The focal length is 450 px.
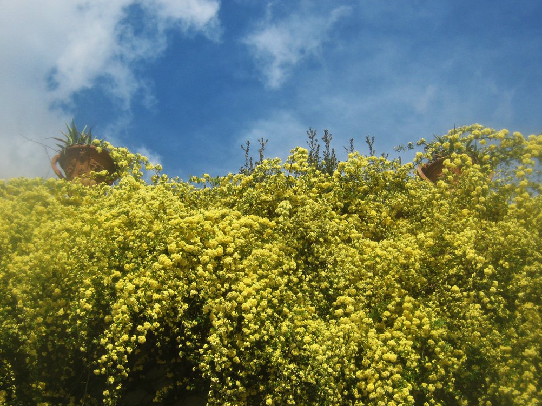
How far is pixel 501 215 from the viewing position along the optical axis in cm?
714

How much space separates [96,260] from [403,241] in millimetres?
4238

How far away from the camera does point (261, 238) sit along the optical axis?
6.91 m

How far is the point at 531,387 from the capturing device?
4.71 metres

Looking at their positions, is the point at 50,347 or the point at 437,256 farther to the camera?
the point at 437,256

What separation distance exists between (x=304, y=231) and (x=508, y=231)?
2888mm

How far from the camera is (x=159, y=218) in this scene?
6.48 m

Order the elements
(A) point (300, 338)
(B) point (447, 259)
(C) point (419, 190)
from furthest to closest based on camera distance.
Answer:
(C) point (419, 190) → (B) point (447, 259) → (A) point (300, 338)

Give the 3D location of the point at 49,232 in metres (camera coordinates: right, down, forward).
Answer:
(-3.03, 0.40, 6.24)

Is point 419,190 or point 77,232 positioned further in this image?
point 419,190

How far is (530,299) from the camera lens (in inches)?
215

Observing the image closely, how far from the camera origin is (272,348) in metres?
5.28

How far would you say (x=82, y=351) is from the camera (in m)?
5.48

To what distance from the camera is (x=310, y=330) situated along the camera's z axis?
17.8 feet

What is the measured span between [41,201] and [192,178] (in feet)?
8.47

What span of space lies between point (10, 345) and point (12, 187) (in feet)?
10.1

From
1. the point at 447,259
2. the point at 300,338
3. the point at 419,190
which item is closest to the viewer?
the point at 300,338

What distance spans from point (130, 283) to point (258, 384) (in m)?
2.00

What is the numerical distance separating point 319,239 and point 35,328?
396cm

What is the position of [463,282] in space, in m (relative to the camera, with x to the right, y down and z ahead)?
(2.69, 1.11, 6.19)

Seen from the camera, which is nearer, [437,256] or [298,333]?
[298,333]

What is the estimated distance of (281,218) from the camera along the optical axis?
22.7 feet

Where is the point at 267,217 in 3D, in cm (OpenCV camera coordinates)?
(-6, 25, 764)
